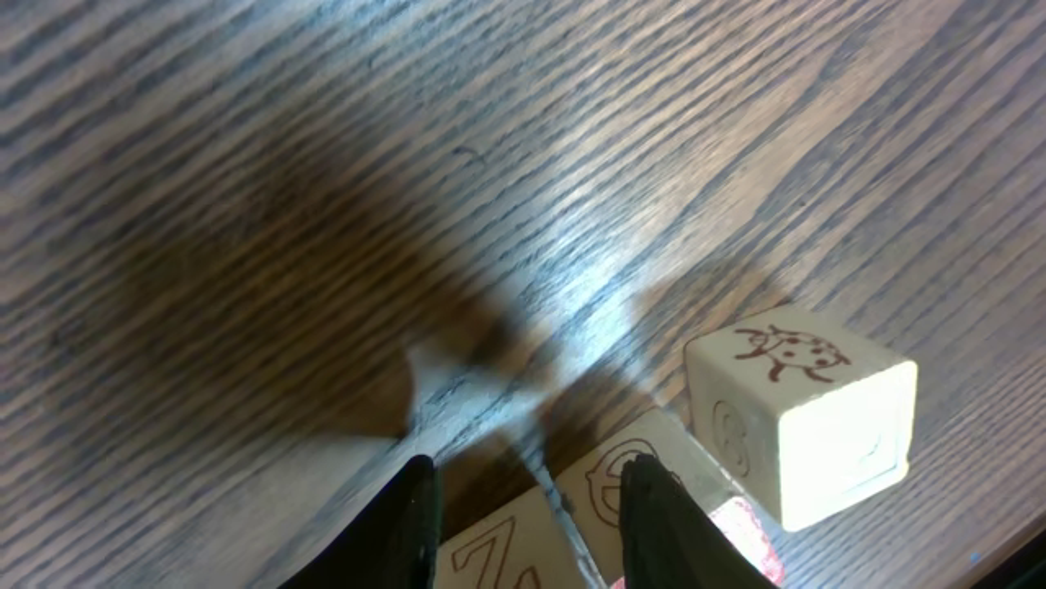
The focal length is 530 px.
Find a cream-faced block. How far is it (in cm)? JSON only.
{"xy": [801, 386], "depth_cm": 9.4}
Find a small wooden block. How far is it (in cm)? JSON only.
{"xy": [656, 436], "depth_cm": 11.5}
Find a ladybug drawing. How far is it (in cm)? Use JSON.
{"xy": [801, 350], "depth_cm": 10.3}
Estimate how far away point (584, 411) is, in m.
0.116
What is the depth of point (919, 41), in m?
0.108
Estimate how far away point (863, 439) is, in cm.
9.9
